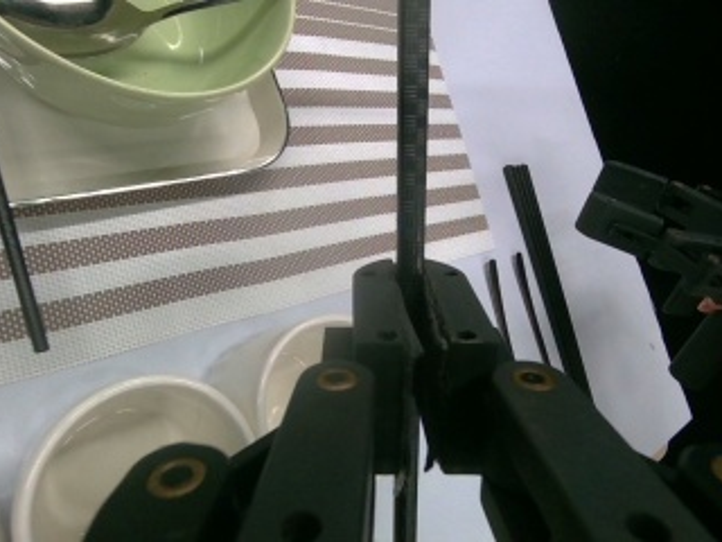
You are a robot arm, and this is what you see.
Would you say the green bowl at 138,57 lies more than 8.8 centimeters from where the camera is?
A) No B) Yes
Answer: B)
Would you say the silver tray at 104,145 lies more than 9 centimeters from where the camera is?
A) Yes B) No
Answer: A)
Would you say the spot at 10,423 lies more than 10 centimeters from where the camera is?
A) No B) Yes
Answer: B)
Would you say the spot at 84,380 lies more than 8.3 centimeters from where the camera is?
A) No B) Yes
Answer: B)
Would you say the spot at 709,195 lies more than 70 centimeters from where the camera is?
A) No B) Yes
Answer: A)
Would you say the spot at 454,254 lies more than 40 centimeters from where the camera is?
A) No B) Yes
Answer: A)
